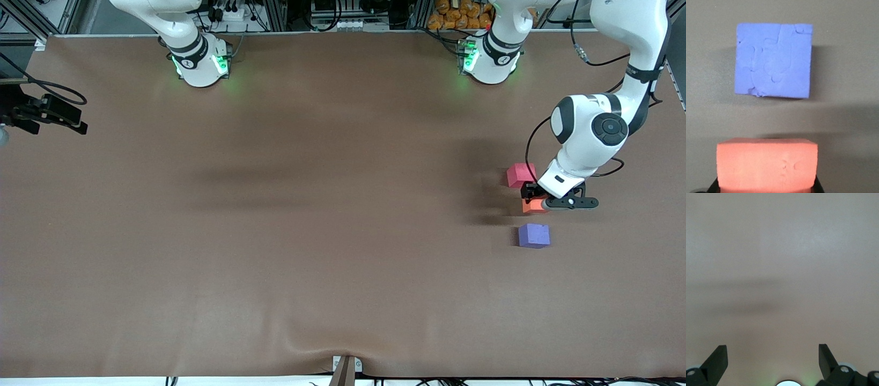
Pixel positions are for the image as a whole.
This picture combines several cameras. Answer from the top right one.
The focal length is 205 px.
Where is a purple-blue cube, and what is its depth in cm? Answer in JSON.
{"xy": [773, 68], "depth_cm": 16.5}
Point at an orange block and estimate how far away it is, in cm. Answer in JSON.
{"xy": [766, 163], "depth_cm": 12.7}
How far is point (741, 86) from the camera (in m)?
0.17
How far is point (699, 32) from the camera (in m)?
0.23
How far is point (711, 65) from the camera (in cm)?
22.9
